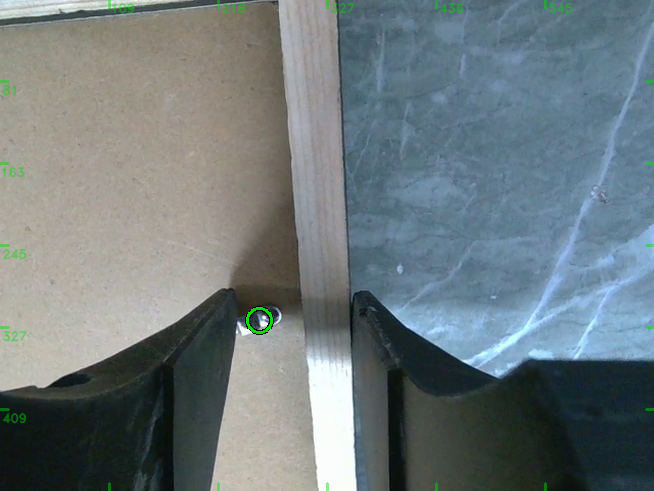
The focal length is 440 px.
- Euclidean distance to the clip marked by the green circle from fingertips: 0.016 m
